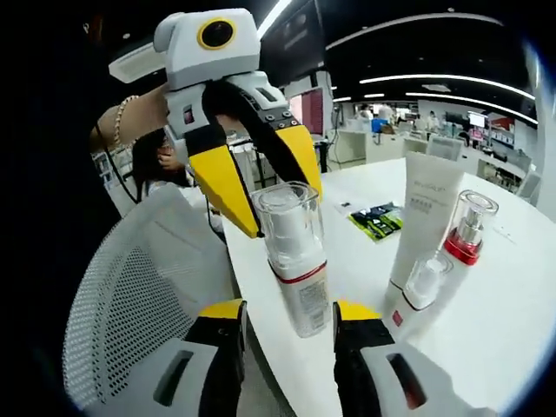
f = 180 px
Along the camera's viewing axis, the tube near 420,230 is 14 centimeters out.
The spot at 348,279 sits 25 centimeters from the camera.
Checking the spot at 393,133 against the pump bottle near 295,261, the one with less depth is the pump bottle near 295,261.
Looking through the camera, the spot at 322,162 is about 95 centimeters away.
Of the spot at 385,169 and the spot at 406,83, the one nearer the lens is the spot at 385,169.
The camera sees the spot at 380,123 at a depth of 254 centimeters.
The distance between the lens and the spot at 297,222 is 8 centimeters.
